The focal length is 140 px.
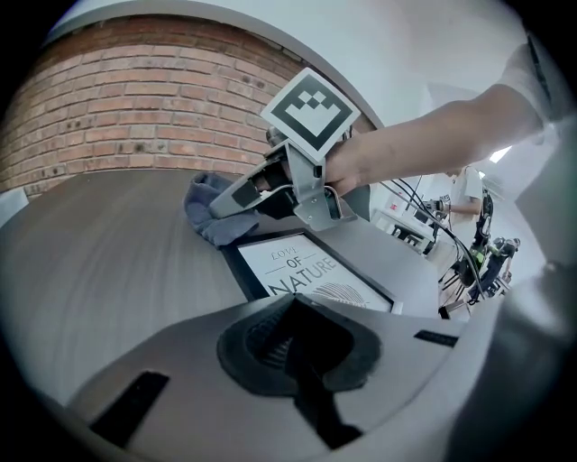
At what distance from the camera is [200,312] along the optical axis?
0.292 feet

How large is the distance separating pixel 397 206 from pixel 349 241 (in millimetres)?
1339

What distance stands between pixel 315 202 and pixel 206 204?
0.433 ft

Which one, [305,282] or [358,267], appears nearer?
[305,282]

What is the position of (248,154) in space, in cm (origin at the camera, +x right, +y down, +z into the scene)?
(-20.8, -35.4, 59.7)

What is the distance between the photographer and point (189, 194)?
142mm

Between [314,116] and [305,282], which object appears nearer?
[314,116]

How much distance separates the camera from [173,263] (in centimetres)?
11.8

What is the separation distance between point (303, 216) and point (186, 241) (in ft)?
0.511

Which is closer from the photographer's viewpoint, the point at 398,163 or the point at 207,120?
the point at 398,163

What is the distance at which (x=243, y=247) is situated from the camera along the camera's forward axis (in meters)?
0.167

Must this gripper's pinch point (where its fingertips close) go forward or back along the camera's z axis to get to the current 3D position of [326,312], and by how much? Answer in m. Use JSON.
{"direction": "back", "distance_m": 0.034}

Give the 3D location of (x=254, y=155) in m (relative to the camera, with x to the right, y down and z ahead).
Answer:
(-0.181, -0.357, 0.615)

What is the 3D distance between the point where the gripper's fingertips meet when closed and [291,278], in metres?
0.038

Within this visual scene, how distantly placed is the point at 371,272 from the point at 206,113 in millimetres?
758

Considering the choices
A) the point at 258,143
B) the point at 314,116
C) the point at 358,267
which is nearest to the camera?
the point at 314,116

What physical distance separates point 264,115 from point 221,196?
9.2cm

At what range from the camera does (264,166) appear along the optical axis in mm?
119

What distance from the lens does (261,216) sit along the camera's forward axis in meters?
0.282

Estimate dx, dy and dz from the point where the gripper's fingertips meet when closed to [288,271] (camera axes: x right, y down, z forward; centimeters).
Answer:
(-1.2, -0.3, 4.6)

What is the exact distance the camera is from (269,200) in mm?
164

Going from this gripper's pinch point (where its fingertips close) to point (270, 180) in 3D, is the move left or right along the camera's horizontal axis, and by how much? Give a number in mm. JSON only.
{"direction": "left", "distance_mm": 30}

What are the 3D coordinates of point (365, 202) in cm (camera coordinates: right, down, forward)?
(59.7, -20.6, 101.3)

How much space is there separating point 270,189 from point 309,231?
16.2cm

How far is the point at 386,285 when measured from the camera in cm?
18.7

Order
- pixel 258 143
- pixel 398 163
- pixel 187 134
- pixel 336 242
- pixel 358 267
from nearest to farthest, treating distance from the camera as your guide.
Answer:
pixel 398 163 < pixel 358 267 < pixel 336 242 < pixel 187 134 < pixel 258 143

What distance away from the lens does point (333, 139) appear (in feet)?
0.326
